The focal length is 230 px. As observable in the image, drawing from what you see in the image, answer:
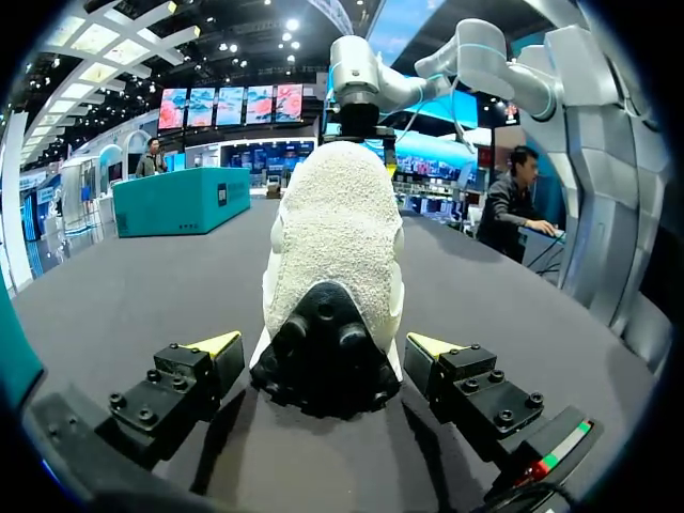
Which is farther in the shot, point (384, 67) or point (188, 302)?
point (384, 67)

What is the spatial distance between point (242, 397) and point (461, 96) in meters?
3.452

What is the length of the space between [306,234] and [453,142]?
344.5 centimetres

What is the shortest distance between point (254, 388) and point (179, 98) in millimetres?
6340

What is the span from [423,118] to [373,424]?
10.333 feet

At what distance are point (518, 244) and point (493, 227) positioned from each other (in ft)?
0.734

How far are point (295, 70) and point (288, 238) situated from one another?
5.825m

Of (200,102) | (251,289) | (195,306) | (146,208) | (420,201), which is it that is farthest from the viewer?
(200,102)

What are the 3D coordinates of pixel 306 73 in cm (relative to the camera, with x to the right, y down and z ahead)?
(-66.5, -426.8, 398.5)

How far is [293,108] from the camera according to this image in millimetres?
4386

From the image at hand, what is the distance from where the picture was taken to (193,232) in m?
0.411

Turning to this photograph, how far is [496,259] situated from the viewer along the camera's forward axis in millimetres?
343

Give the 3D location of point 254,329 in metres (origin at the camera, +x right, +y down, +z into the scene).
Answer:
(-0.063, 0.058, 0.165)

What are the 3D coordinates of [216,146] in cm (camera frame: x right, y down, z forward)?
(-286.5, -264.1, 448.9)

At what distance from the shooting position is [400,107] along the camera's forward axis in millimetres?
474

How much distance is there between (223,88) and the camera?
3.732 metres

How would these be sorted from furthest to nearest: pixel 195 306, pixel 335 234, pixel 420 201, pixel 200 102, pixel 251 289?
pixel 200 102
pixel 420 201
pixel 251 289
pixel 195 306
pixel 335 234

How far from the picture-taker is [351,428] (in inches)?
3.60

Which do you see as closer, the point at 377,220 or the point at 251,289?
the point at 377,220

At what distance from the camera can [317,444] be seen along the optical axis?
3.21 inches

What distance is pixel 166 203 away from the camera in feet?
1.244

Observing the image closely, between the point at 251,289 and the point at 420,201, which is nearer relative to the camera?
the point at 251,289

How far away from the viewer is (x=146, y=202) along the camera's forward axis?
369 mm
